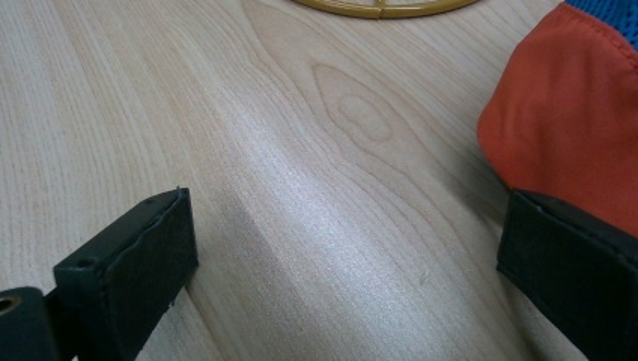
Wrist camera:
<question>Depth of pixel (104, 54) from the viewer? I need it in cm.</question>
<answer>Roughly 13.9 centimetres.</answer>
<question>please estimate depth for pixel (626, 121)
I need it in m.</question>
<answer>0.075 metres, roughly.</answer>
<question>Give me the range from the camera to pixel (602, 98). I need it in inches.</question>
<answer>Roughly 3.0 inches from the viewpoint.</answer>
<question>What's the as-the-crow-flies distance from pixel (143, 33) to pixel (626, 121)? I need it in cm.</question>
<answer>It's about 17.2 centimetres.</answer>
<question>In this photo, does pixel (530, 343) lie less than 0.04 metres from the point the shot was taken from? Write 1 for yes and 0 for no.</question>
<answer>0</answer>
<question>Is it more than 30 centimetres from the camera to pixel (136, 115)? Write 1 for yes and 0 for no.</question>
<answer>0</answer>
